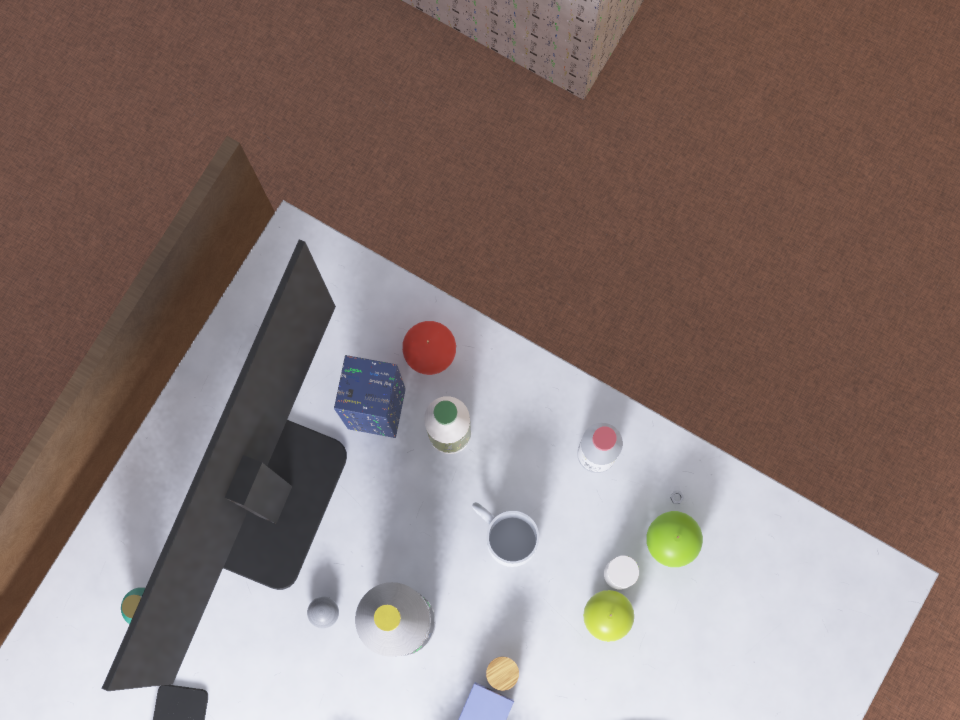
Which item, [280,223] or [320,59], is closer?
[280,223]

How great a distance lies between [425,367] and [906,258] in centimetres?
120.9

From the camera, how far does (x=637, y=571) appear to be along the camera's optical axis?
1.976 meters

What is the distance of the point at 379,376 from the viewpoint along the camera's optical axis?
191.2 centimetres

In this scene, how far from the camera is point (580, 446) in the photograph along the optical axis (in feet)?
6.548

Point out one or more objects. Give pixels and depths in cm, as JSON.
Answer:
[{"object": "monitor", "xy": [245, 484], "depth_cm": 179.3}, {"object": "mug", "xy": [510, 536], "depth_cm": 205.3}]

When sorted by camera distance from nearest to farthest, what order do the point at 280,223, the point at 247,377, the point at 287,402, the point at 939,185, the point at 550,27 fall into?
1. the point at 247,377
2. the point at 287,402
3. the point at 280,223
4. the point at 550,27
5. the point at 939,185

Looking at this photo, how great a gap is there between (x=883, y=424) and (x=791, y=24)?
0.801m

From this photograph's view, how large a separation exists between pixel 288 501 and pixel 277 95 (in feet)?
3.692

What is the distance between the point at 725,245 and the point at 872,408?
16.10 inches

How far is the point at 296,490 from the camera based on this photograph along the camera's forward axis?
81.18 inches

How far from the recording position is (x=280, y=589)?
203.9 cm

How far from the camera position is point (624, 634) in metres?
1.987

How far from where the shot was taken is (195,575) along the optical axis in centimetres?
180.8

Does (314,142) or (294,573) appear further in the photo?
(314,142)

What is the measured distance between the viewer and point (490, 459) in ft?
6.815

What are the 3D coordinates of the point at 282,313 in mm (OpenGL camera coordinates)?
(-226, 53, -1722)

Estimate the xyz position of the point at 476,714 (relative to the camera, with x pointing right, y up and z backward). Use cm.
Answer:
(-0.5, -46.0, -195.7)
